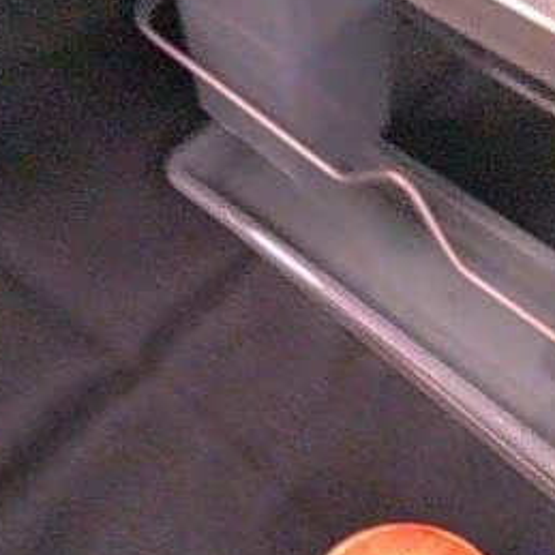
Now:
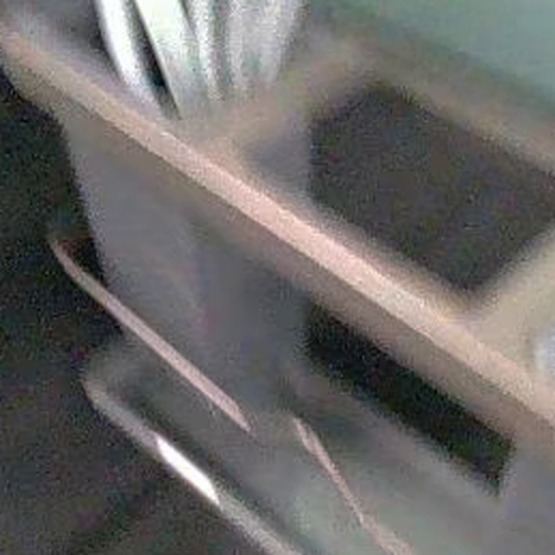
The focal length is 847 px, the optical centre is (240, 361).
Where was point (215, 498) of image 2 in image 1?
[297, 274]
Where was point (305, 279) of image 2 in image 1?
out of view
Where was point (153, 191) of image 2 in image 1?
out of view
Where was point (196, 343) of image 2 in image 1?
[285, 106]
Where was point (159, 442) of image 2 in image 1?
[243, 220]
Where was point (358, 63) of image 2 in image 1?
out of view
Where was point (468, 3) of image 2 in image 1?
out of view
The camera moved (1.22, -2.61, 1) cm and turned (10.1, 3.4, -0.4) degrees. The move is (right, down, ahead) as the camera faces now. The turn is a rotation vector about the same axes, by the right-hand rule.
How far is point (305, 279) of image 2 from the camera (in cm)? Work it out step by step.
Match in image 1: out of view, so can't triangulate
Depth ≈ 17.1 cm
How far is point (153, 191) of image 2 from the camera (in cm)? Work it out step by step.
Match in image 1: out of view, so can't triangulate
Depth ≈ 22.0 cm
